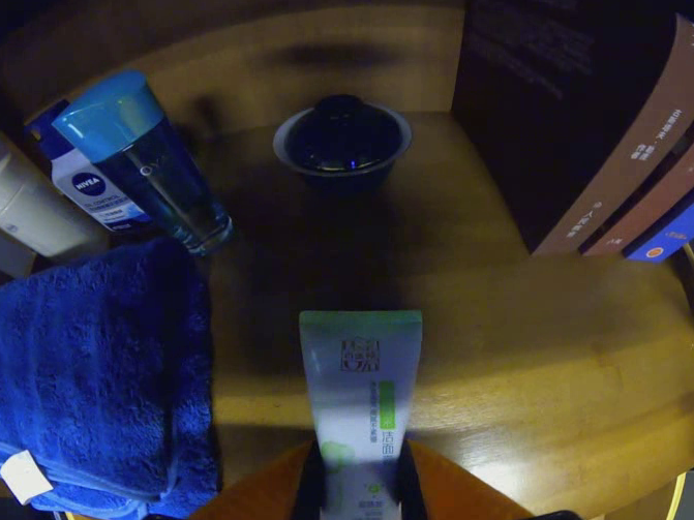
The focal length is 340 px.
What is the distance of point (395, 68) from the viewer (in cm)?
21.6

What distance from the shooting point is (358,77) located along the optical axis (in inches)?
8.84

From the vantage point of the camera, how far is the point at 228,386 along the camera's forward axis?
15.8 cm

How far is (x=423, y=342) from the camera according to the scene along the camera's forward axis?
16.1 cm

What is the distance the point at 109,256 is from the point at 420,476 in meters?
0.17

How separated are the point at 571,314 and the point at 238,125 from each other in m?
0.29

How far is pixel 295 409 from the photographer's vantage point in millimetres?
148

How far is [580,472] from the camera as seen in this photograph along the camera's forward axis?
113 millimetres

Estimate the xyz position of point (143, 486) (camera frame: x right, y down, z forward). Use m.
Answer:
(-0.083, 0.096, 0.085)

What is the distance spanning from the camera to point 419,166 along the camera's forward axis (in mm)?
221

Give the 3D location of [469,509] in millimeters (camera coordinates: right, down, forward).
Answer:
(33, 76, 63)

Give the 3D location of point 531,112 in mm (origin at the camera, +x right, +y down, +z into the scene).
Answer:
(94, -96, 145)

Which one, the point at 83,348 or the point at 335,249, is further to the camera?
the point at 335,249

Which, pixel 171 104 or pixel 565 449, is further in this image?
pixel 171 104

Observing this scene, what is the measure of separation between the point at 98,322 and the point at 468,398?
0.18 meters

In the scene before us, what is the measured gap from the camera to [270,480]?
8.8cm

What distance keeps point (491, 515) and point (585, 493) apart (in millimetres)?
123

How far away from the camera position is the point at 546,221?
159mm

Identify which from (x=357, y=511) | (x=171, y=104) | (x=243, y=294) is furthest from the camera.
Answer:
(x=171, y=104)

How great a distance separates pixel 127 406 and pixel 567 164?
0.737 feet

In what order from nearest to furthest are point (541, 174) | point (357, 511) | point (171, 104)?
1. point (357, 511)
2. point (541, 174)
3. point (171, 104)

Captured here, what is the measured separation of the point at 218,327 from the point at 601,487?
247mm

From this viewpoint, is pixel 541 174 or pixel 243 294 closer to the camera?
pixel 541 174
